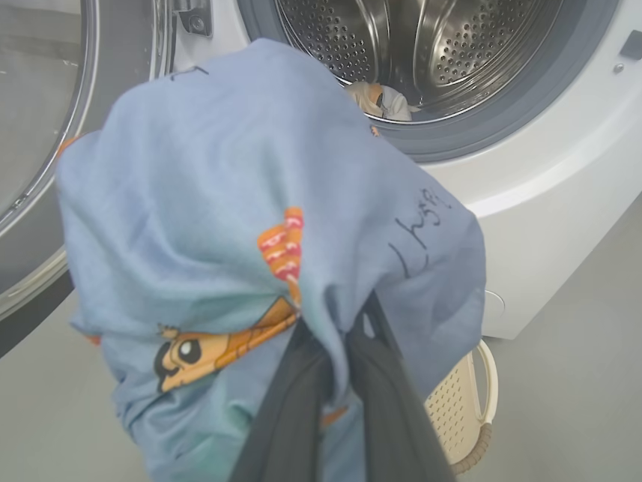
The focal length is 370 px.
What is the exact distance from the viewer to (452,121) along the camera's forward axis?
14.57 inches

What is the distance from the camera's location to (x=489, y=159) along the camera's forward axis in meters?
0.376

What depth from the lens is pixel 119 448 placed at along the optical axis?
0.434 metres

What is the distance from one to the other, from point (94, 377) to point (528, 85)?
60.2 cm

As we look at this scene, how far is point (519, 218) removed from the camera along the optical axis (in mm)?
402

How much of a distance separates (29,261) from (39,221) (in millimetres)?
25

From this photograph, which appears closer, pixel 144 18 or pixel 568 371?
pixel 144 18

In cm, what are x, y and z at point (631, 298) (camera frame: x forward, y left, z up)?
(68.4, -63.2, -12.0)

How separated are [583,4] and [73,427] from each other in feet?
2.203

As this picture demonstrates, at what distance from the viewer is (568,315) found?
2.092ft

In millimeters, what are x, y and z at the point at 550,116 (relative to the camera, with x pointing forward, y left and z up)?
(336, -228, 123)

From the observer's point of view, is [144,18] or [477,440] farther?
[477,440]

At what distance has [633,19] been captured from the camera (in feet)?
0.877

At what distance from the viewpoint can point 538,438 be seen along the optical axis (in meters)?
0.479

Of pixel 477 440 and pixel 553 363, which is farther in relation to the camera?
pixel 553 363

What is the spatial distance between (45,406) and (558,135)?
64.9 cm

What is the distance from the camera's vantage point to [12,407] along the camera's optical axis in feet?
1.447

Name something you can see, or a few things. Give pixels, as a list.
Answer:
- clothes (233, 211)
